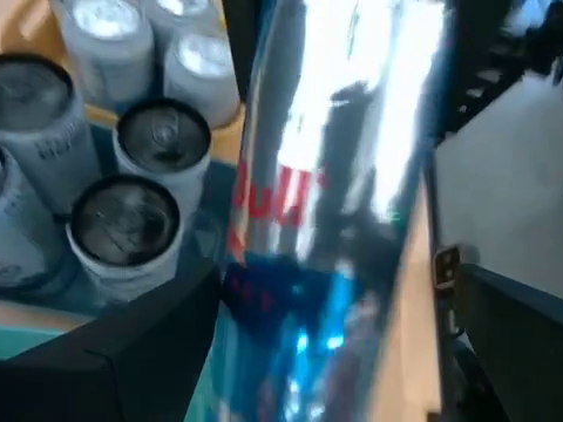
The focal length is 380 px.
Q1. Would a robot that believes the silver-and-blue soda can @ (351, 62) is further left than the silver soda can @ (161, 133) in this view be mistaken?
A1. yes

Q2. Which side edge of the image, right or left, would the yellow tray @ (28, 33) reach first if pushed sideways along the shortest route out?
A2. left

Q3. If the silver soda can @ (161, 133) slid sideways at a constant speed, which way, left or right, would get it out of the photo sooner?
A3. left

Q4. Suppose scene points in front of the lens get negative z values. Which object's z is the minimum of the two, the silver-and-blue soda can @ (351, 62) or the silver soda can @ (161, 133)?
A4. the silver soda can

